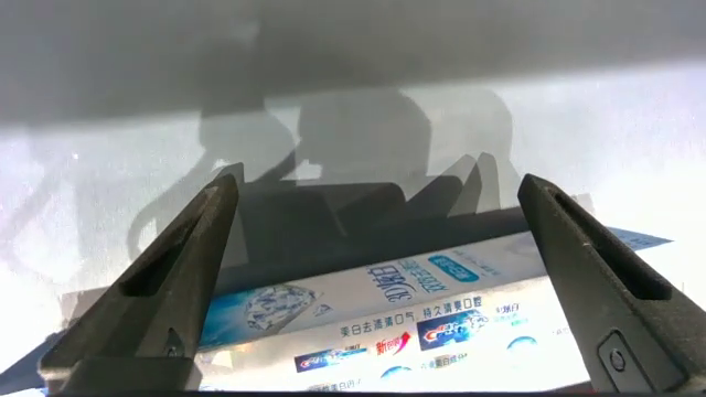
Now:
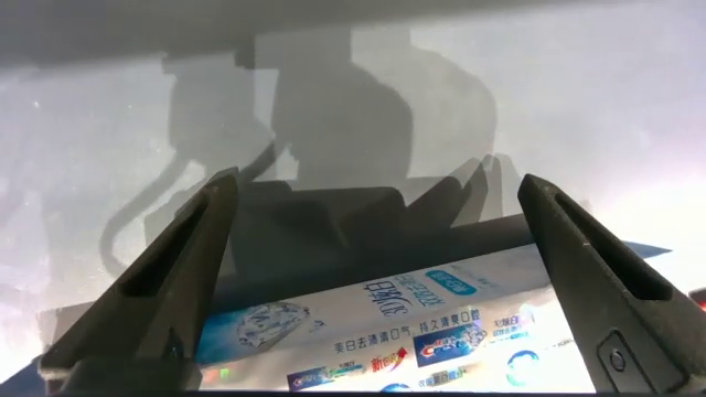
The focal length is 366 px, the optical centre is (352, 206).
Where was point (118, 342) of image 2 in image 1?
on the gripper
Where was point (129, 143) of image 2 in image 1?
[161, 141]
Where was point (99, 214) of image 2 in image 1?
[129, 207]
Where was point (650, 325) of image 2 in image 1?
on the gripper
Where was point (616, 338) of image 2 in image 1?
on the gripper
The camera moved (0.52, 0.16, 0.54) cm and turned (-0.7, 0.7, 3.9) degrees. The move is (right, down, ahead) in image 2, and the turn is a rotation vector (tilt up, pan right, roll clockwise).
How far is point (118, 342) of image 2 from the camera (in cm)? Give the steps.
In image 1: it moves with the camera, so can't triangulate
Estimated depth ≈ 6.8 cm
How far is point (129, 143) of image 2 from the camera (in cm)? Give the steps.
In image 1: (161, 141)
Lens distortion: small
Corrected for the turn = (161, 141) rotated by (0.7, -0.7, -3.9) degrees = (151, 149)
Shift in x = 151 - 129 = 22 px
Pixels from centre = 151 - 352 = -201 px
Depth = (focal length * move right - pixels from centre * move ahead) / shift = (366 * 0.52 - (-201) * 0.54) / 22 = (190.32 - (-108.54)) / 22 = 298.86 / 22 = 13.6 cm
